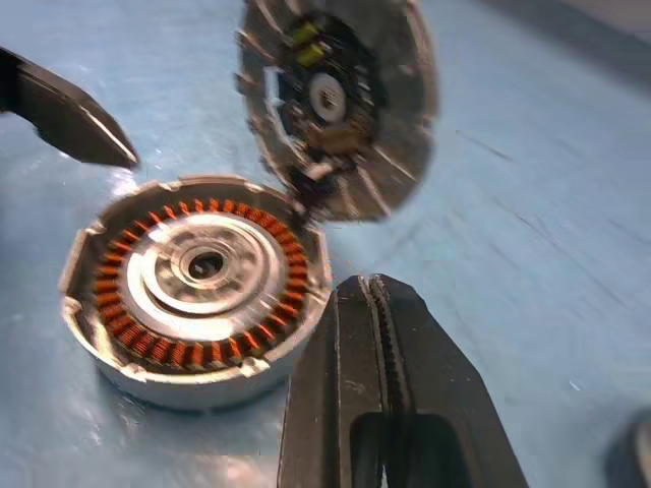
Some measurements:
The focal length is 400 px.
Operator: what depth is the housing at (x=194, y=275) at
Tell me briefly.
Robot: Maybe 0.15 metres.
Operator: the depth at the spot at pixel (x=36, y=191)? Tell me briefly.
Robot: It's about 0.20 metres away.
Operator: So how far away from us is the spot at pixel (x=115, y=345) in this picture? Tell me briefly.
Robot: 0.13 metres.
